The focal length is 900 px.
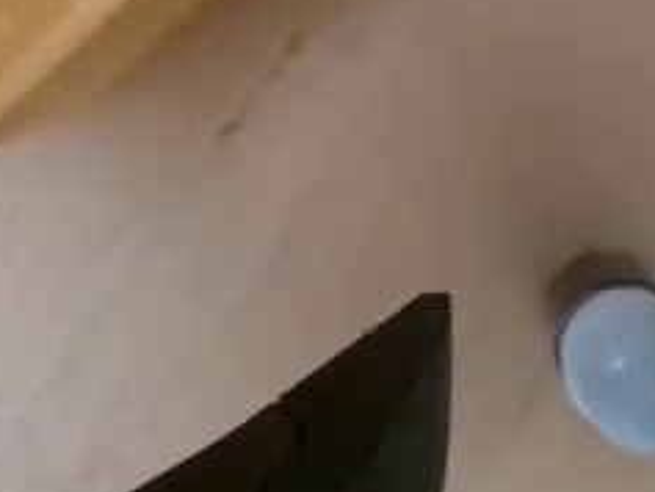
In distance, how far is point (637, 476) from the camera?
140 mm

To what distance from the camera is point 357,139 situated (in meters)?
0.137

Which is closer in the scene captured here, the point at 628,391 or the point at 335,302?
the point at 628,391

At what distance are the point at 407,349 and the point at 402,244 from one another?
52mm

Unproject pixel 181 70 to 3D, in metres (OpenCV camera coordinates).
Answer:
(-0.022, -0.027, 0.139)

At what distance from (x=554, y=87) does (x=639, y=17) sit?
0.017 meters

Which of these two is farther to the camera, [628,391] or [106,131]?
[106,131]

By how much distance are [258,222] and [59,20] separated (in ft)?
0.135

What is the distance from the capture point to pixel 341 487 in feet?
0.221

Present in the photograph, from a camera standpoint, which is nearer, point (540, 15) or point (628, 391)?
point (628, 391)

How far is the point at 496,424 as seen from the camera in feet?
0.466

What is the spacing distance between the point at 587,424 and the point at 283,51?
0.075 metres

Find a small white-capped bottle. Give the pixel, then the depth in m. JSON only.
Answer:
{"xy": [628, 360], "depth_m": 0.105}

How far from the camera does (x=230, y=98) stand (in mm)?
139

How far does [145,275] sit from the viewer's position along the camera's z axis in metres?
0.146

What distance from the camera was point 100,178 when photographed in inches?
5.66

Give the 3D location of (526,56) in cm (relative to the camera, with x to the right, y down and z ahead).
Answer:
(3.0, -2.9, 13.1)

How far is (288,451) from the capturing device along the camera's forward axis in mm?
70
